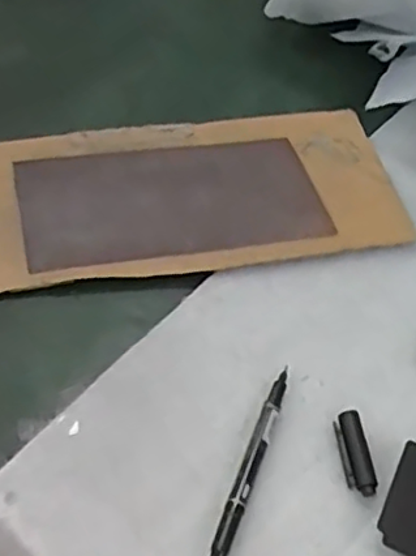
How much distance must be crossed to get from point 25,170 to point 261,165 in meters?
0.164

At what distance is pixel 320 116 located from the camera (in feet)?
1.810

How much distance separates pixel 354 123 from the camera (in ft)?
1.802

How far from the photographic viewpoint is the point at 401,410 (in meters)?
0.421

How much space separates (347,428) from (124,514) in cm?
12.7

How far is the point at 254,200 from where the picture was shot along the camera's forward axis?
0.508 m

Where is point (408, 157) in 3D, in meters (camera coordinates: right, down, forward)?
(0.146, -0.088, 0.532)

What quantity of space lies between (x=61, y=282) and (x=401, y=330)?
209mm

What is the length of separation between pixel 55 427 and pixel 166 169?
0.198 m

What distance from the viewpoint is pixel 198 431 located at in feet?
1.343

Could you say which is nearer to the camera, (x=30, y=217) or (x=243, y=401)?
(x=243, y=401)

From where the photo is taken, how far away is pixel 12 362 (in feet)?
1.457

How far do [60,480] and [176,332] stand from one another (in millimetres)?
107

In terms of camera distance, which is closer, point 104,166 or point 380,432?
point 380,432

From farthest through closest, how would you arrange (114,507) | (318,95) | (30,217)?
(318,95) > (30,217) > (114,507)

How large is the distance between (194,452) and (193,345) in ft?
0.215

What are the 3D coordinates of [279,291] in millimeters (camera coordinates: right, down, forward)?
(45, 9, 462)

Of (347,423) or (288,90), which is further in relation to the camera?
(288,90)

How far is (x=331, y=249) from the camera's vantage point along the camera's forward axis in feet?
1.575

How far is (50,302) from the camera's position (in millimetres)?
458

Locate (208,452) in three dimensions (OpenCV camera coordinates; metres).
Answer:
(0.000, 0.094, 0.402)

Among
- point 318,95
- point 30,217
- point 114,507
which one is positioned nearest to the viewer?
point 114,507

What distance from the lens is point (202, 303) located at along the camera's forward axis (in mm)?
456
